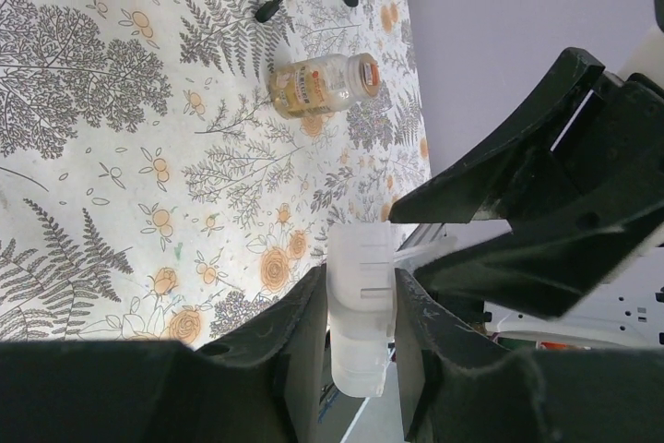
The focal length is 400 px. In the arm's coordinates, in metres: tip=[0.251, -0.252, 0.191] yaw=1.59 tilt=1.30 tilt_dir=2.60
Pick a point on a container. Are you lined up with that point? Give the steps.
Container: pixel (321, 85)
Where the gripper would land if it went straight down: (91, 268)
Gap right in the image ~ 0.147 m
Gap up in the image ~ 0.158 m
Image right, in the arm's axes = (cos(yaw), sin(yaw)) = (cos(1.59), sin(1.59)) = (-0.019, 1.000)
Image up, in the arm's axes = (-sin(yaw), cos(yaw)) = (-1.000, -0.019)
Move = gap right * image right + gap up * image up = 0.147 * (-0.019, 1.000) + 0.158 * (-1.000, -0.019) = (-0.161, 0.144) m
Target = tip + move = (0.251, -0.252) + (-0.161, 0.144) = (0.090, -0.108) m
Distance to move = sqrt((-0.161)**2 + 0.144**2) = 0.216 m
Lined up (within 0.02 m)? 0.216 >= 0.02, so no
